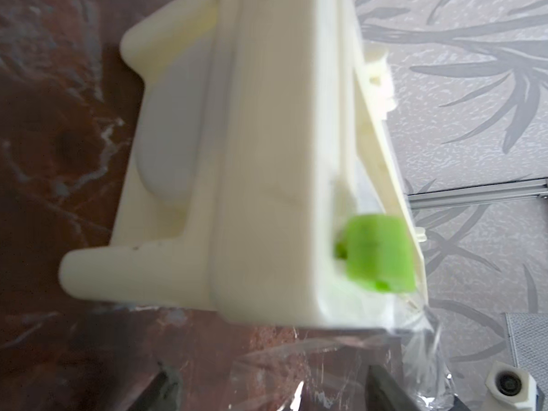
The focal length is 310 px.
Q: fingertip offset to the plastic wrap @ (293, 403) in gripper frame, in cm? Digits only. Positive means left and down and forward.
-1.4, 10.9, 6.2
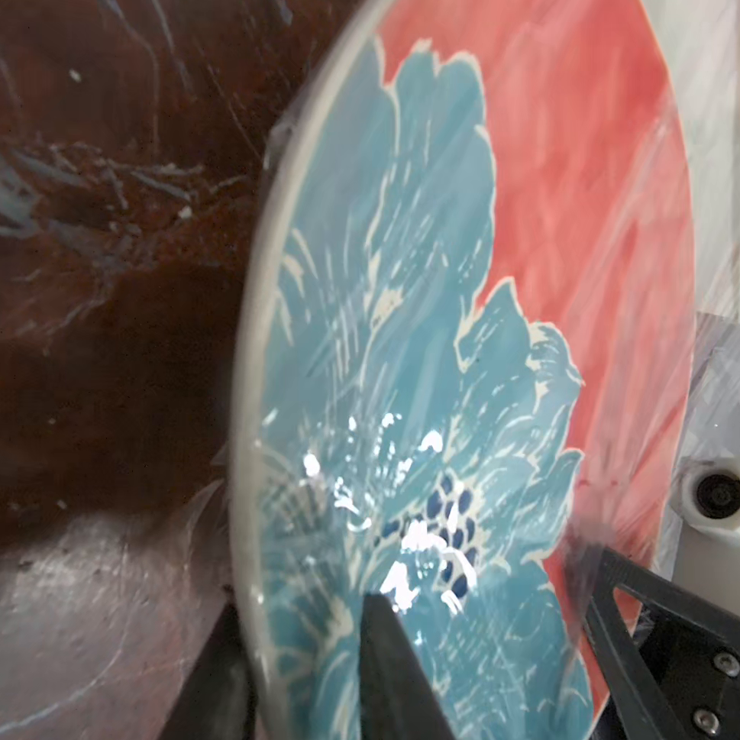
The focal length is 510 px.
Q: fingertip offset to the plate @ (466, 344) in gripper frame, in cm? Digits only. Positive means left and down and forward.
-4.2, -2.3, 5.8
